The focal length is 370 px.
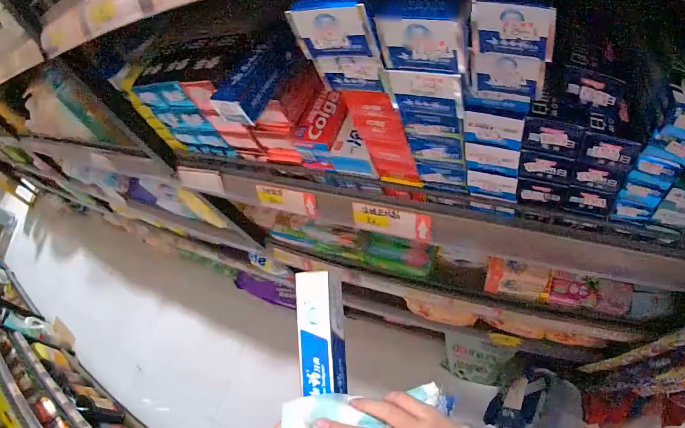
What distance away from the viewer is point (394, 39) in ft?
0.580

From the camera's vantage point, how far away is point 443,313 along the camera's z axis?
0.866 m

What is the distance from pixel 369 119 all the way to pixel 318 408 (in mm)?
263

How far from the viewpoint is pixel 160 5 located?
0.204 metres

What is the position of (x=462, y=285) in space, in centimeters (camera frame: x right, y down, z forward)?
(22.6, 13.5, 66.4)

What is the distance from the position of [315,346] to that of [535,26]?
33.1 centimetres

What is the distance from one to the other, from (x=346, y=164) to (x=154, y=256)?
161.8cm

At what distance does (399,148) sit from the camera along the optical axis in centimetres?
33.2

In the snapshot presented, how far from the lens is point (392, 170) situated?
37.8 cm

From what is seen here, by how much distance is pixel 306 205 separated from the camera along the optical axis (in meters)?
0.475

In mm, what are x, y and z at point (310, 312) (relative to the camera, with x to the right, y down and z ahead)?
(-33, 100, 369)

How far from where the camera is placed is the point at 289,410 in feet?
1.009

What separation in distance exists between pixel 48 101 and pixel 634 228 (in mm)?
1004

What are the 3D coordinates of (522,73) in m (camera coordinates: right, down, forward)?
(0.106, -0.081, 0.187)

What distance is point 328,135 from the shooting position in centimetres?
39.3

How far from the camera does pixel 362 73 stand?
0.212 metres
